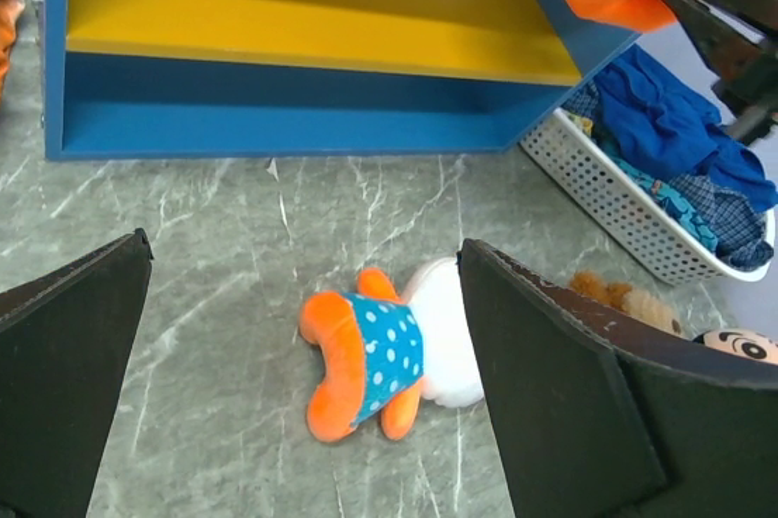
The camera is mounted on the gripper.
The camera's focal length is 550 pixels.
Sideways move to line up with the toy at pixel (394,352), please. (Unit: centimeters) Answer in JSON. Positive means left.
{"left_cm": -5.4}
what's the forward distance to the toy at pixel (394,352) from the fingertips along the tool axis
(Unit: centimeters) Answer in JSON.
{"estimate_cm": 7.6}
